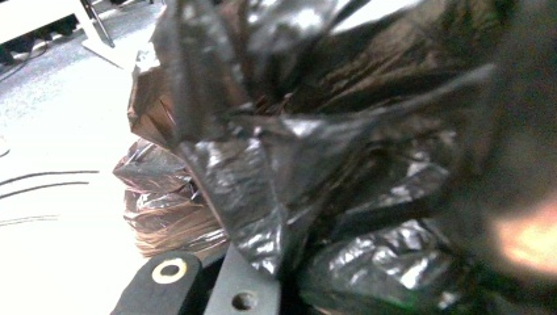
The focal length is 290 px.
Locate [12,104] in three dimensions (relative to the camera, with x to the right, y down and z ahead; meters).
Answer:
(-1.399, -0.281, 1.489)

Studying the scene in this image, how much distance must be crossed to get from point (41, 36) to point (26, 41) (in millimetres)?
90

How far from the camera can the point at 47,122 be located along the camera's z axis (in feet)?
4.638

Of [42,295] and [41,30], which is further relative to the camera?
[41,30]

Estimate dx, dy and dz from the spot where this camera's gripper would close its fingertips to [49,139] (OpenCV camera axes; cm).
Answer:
(-110.0, -9.3, 123.1)

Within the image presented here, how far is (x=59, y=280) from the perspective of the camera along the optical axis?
3.138 feet

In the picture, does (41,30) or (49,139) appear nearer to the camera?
(49,139)

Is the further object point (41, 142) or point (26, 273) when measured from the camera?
point (41, 142)

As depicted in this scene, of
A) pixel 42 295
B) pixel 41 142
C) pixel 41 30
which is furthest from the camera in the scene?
pixel 41 30

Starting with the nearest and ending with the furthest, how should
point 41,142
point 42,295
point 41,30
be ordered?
1. point 42,295
2. point 41,142
3. point 41,30

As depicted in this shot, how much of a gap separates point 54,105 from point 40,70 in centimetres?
39.1

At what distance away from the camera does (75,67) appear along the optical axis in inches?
67.20

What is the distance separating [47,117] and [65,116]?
0.262 ft

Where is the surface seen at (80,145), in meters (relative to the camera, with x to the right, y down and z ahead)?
(-0.926, -0.060, 1.326)

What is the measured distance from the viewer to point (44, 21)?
1.614 meters

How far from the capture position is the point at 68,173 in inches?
48.24

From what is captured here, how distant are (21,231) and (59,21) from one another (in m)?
1.469

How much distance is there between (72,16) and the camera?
1836mm

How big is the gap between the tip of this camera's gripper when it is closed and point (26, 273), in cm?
128.1

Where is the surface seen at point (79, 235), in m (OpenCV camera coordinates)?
(-0.742, 0.291, 1.055)

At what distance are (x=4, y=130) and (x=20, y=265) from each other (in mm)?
772

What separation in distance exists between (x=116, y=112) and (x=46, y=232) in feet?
2.167

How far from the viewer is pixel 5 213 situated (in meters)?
1.108

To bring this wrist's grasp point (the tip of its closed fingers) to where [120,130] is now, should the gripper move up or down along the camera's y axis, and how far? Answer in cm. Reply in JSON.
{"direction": "up", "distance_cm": 14.1}

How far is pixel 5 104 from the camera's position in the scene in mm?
1489

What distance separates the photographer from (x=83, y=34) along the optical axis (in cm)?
193.9
